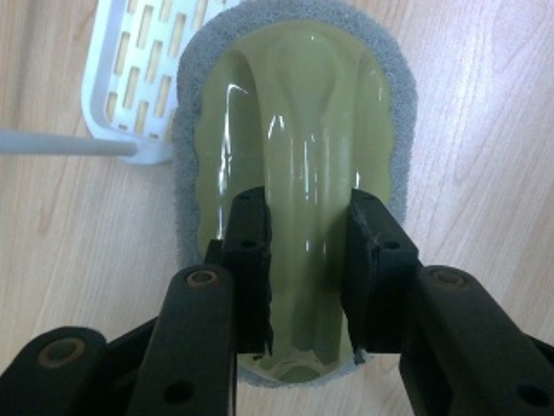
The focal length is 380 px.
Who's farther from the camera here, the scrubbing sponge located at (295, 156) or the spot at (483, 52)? spot at (483, 52)
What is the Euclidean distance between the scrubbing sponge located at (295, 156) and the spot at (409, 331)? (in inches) 1.8
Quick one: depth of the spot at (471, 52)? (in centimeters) 19.4
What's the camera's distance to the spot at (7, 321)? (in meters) 0.240
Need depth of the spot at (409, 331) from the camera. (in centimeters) 7.7
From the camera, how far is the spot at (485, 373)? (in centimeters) 5.1
